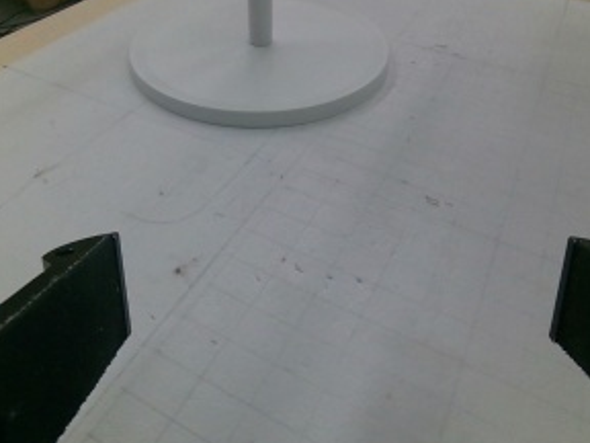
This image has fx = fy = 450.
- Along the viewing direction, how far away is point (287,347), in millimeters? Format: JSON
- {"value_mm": 195}
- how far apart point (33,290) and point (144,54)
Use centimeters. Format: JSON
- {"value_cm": 32.0}
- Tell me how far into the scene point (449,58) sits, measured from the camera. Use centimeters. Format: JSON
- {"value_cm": 38.0}
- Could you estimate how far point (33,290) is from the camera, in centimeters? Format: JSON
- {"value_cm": 6.9}
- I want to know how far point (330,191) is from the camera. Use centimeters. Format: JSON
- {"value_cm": 26.3}
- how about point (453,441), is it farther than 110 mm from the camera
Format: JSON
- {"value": true}
